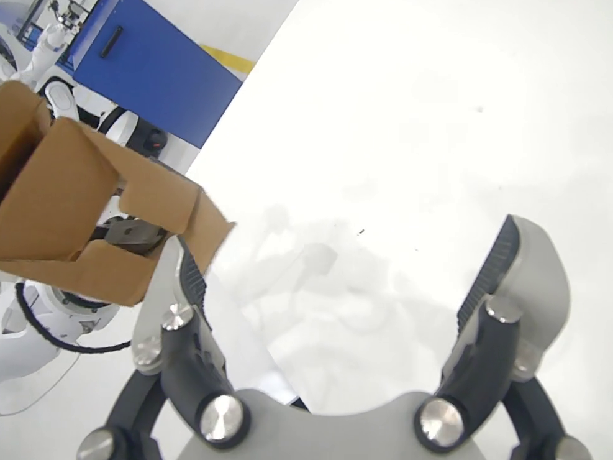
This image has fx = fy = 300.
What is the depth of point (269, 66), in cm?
62.4
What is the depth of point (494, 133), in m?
0.34
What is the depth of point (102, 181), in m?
0.16
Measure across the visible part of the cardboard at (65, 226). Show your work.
True size: about 7.9 cm
Opposite edges: (36, 279), (113, 143)
Size in the image = sqrt((113 - 36)^2 + (279 - 143)^2) = 156 px
